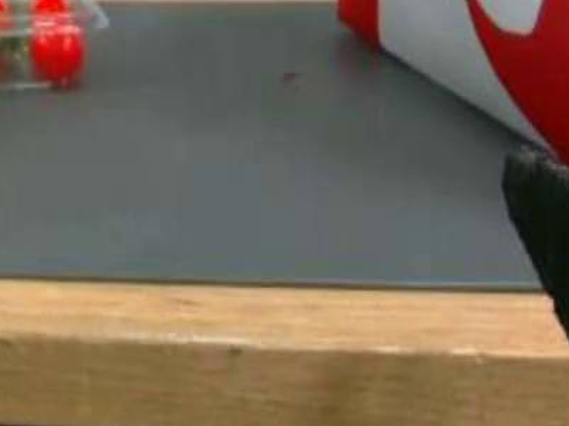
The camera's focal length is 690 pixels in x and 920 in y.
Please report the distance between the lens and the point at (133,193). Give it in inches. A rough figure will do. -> About 10 inches.
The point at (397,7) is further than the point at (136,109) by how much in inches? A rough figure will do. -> Roughly 2 inches farther from the camera.
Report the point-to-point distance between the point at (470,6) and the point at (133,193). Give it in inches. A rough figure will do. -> Somewhere around 6 inches.
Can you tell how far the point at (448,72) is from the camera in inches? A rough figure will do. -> About 14 inches from the camera.
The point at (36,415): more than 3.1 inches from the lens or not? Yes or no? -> Yes.
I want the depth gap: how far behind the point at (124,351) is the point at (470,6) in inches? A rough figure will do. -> The gap is 5 inches.
